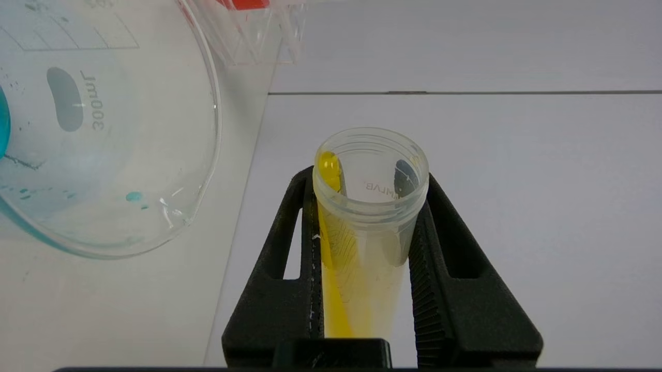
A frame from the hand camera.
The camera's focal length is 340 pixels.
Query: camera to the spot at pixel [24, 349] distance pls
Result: 16.0 cm
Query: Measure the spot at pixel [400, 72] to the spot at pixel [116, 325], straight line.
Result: 36.9 cm
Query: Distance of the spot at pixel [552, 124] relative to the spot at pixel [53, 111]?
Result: 40.8 cm
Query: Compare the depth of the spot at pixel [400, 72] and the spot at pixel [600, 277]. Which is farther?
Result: the spot at pixel [400, 72]
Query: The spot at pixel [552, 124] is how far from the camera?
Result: 34.5 cm
